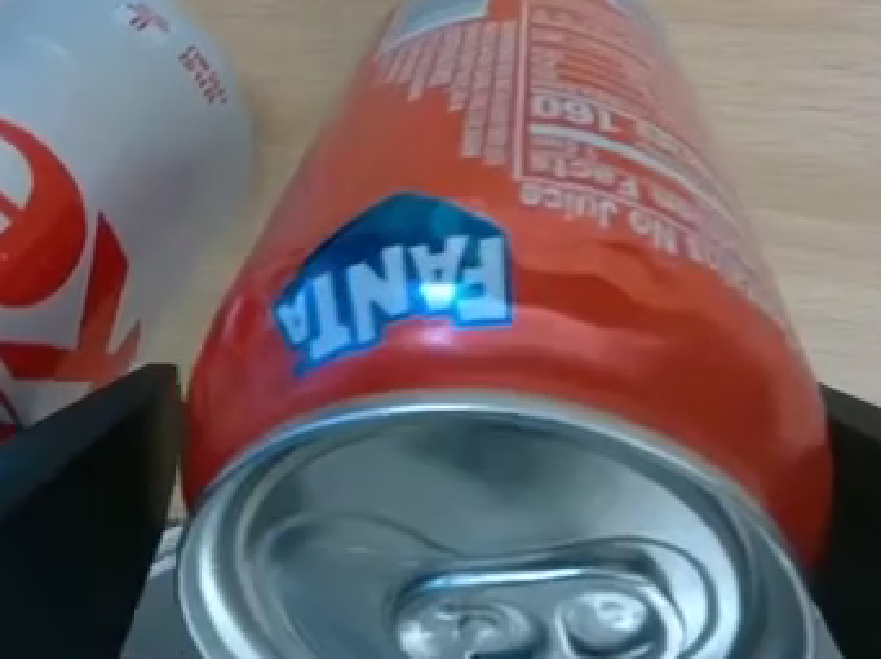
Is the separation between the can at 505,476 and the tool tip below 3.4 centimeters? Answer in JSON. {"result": false}
